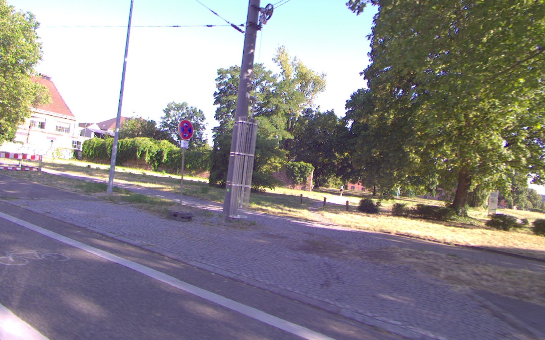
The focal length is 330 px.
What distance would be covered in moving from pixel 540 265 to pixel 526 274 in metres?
2.77

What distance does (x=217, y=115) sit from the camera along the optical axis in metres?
48.2

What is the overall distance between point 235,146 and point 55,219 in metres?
5.20

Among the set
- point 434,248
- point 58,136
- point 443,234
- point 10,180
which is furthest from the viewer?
point 58,136

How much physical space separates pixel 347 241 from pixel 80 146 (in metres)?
68.2

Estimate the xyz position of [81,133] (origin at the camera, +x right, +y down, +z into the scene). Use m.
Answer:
(-41.97, -7.65, 73.58)

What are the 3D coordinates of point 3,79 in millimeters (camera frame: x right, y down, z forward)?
(-24248, -7817, 30309)

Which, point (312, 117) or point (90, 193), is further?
point (312, 117)

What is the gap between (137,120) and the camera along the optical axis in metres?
62.3

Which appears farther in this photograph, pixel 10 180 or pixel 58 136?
pixel 58 136

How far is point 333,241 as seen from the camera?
9.21m

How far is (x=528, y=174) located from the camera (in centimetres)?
1974

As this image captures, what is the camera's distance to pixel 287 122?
56236 millimetres

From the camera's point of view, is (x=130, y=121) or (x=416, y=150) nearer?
(x=416, y=150)

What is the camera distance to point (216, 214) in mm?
11867

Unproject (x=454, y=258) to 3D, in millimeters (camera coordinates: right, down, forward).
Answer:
(4409, 2071, 7930)

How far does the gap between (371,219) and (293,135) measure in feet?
134

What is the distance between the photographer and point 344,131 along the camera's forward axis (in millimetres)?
53019

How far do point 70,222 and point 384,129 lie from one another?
13.4 m

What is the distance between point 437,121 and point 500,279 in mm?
6565

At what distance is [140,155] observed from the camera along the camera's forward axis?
5107cm

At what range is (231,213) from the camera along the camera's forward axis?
10.4 meters

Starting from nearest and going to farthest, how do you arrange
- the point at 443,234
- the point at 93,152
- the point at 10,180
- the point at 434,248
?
the point at 434,248 < the point at 443,234 < the point at 10,180 < the point at 93,152
